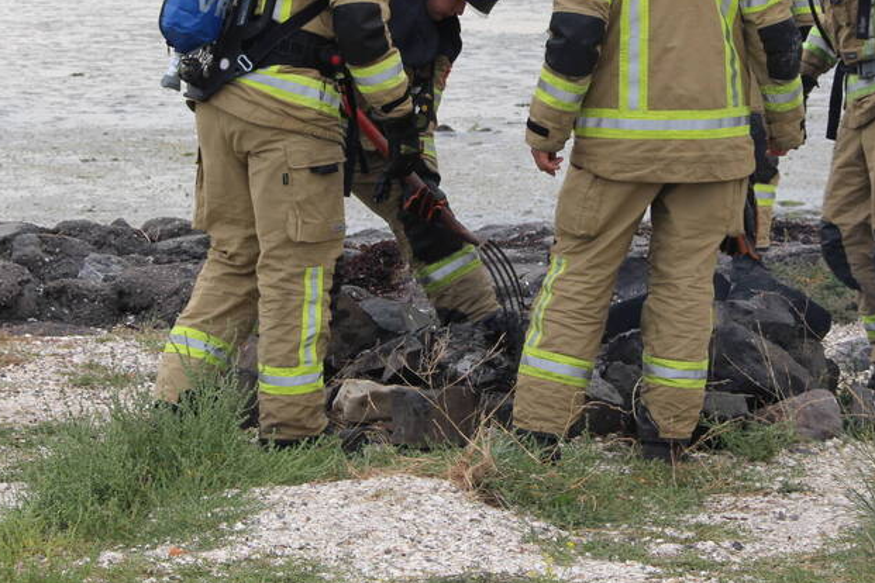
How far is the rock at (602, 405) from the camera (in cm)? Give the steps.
Endpoints: (599, 372), (599, 437)
Real size ≈ 23.5 cm
Size in pixels = 437 − 372 = 65 px
Focal length ≈ 1620 px
Depth = focal length × real size ÷ size in pixels = 1620 × 23.5 ÷ 65 = 585.7 cm
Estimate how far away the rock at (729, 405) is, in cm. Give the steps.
Endpoints: (703, 407), (750, 407)
Real size ≈ 17.1 cm
Size in pixels = 750 − 703 = 47 px
Depth = focal length × real size ÷ size in pixels = 1620 × 17.1 ÷ 47 = 589.4 cm
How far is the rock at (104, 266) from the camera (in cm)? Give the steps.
Endpoints: (85, 257), (132, 265)
Real size ≈ 27.6 cm
Size in pixels = √((132 − 85)² + (265 − 257)²) = 48 px
Depth = focal length × real size ÷ size in pixels = 1620 × 27.6 ÷ 48 = 931.5 cm
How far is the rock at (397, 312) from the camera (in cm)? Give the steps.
Endpoints: (361, 311), (436, 322)
Real size ≈ 31.7 cm
Size in pixels = √((436 − 361)² + (322 − 311)²) = 76 px
Depth = focal length × real size ÷ size in pixels = 1620 × 31.7 ÷ 76 = 675.7 cm
